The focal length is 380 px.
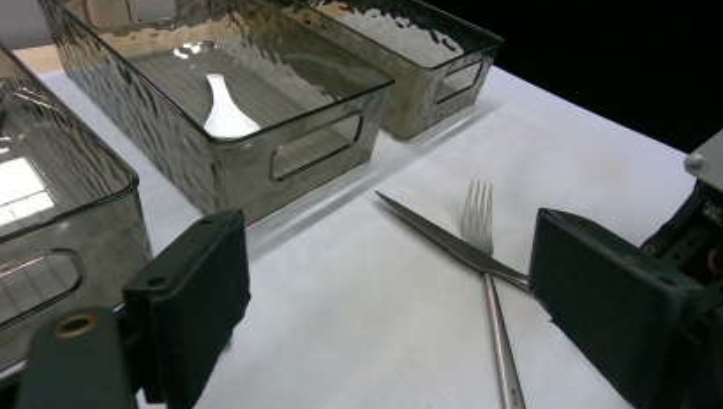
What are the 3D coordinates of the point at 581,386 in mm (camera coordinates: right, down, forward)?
(127, 106, 221)

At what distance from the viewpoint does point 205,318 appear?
74 millimetres

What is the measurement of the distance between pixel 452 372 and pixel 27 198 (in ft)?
0.920

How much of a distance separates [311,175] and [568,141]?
31.7 centimetres

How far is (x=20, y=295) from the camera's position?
194 millimetres

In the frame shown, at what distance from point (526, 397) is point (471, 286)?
7.3 centimetres

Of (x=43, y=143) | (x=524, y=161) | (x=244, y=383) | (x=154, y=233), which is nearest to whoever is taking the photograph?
(x=244, y=383)

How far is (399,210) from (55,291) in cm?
21.5

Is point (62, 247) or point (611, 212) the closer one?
point (62, 247)

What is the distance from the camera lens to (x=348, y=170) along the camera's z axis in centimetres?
31.7

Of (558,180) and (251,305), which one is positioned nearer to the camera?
(251,305)

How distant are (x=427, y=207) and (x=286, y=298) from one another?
13.8 centimetres

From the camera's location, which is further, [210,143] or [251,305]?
[251,305]

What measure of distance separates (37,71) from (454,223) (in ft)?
1.312

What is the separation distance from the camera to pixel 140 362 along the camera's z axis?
0.210 feet

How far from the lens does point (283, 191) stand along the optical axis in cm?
26.2

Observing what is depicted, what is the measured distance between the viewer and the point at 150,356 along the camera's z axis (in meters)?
0.066

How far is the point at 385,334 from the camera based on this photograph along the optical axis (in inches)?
8.77

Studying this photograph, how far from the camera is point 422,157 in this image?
356 mm

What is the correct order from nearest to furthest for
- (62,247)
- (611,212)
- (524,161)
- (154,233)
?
1. (62,247)
2. (154,233)
3. (611,212)
4. (524,161)

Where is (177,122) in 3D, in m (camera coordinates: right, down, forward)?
(-0.106, -0.047, 0.219)

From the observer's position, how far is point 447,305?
245mm

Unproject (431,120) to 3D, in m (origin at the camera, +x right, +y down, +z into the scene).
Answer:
(0.070, -0.084, 0.383)
